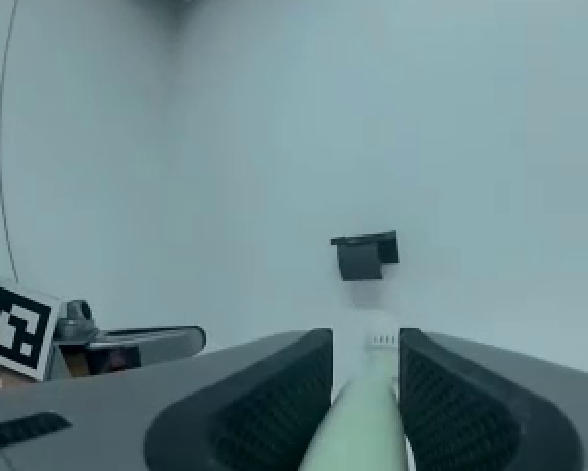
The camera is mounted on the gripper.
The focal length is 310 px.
The estimated depth of pixel column 237, row 180 from the camera is 127.8cm.
Of pixel column 290, row 235 and pixel column 444, row 188, the one farther from the camera is pixel column 290, row 235.
The vector from pixel column 137, row 7 to pixel column 237, row 180 has a length of 117.7cm.
In camera coordinates, pixel column 491, row 272 has a depth of 71.9cm.
A string stretched from pixel column 509, row 331 to pixel column 290, row 235 would measure 76.2cm.
